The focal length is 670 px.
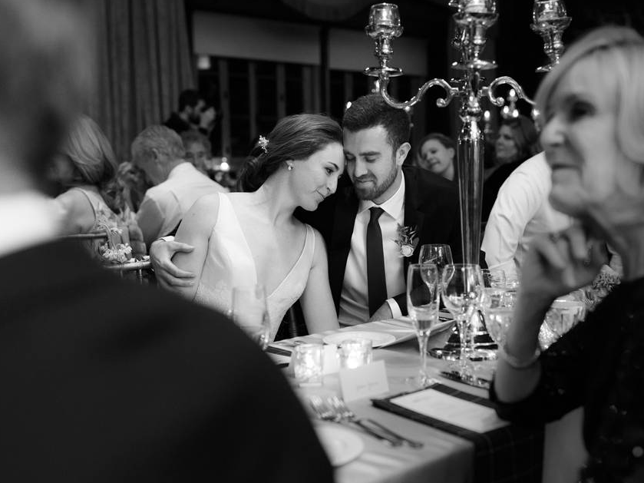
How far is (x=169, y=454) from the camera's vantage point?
1.46 ft

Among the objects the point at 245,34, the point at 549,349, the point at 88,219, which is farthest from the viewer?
the point at 245,34

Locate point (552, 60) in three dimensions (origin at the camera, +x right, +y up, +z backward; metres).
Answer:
(0.74, 0.58, -2.16)

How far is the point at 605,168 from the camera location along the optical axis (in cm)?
100

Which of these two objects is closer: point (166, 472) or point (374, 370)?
point (166, 472)

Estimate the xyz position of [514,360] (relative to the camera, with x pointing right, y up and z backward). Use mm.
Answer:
(351, -217, -1218)

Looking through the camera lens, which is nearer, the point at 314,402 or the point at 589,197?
the point at 589,197

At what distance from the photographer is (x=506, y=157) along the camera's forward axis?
5.03 metres

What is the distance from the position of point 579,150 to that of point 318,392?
2.57 ft

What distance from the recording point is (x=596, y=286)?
6.47 feet

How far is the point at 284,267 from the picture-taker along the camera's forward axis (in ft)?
8.92

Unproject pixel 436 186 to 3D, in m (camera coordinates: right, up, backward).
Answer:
(0.50, 0.24, -2.93)

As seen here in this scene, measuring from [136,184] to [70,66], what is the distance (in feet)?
17.4

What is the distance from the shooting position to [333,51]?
8.78 m

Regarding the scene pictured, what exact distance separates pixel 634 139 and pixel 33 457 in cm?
88

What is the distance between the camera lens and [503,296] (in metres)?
1.78

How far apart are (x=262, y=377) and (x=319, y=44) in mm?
8577

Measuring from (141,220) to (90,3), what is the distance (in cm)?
420

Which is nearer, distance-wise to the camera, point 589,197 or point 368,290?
point 589,197

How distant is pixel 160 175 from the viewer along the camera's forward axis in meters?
5.00

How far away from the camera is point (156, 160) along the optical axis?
495 cm

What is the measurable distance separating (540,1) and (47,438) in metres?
2.10

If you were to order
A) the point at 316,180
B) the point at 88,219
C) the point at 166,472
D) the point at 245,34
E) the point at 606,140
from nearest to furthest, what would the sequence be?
the point at 166,472 → the point at 606,140 → the point at 316,180 → the point at 88,219 → the point at 245,34
